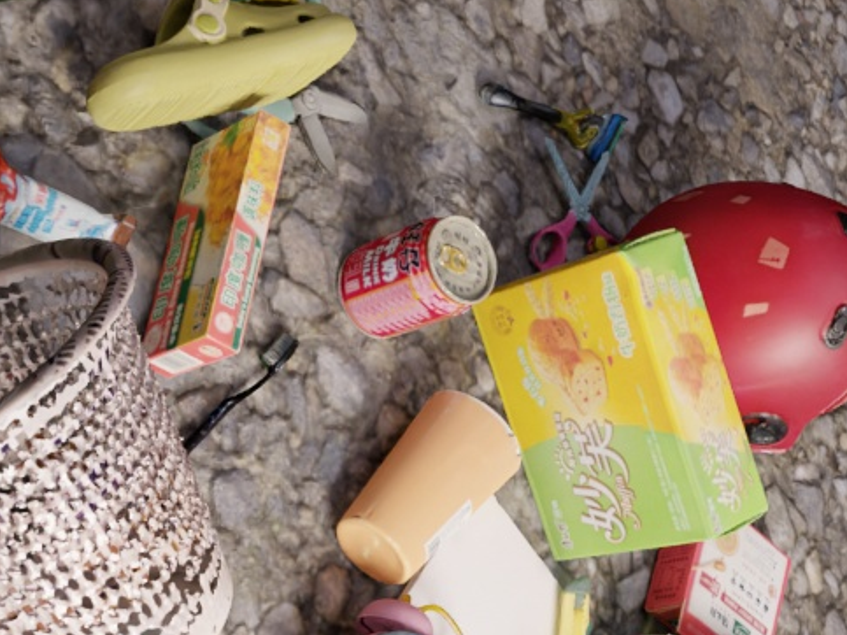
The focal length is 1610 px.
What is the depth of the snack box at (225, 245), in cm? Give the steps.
Edges: (250, 115), (184, 373)
True size across the view ≈ 16.3 cm
Size in the image = √((250 - 184)² + (373 - 115)²) = 266 px
Depth = focal length × true size / size in the image = 1610 × 16.3 / 266 = 98.7 cm
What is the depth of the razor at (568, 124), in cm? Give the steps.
Edges: (481, 97), (622, 132)
True size across the view ≈ 11.3 cm
Size in the image = √((622 - 481)² + (132 - 97)²) = 145 px
Depth = focal length × true size / size in the image = 1610 × 11.3 / 145 = 125.5 cm
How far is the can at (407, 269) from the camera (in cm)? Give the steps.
Edges: (341, 304), (493, 249)
True size across the view ≈ 10.9 cm
Size in the image = √((493 - 341)² + (304 - 249)²) = 162 px
Depth = focal length × true size / size in the image = 1610 × 10.9 / 162 = 108.3 cm
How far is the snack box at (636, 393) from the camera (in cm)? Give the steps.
Edges: (578, 259), (670, 546)
True size across the view ≈ 21.4 cm
Size in the image = √((670 - 578)² + (546 - 259)²) = 301 px
Depth = focal length × true size / size in the image = 1610 × 21.4 / 301 = 114.5 cm
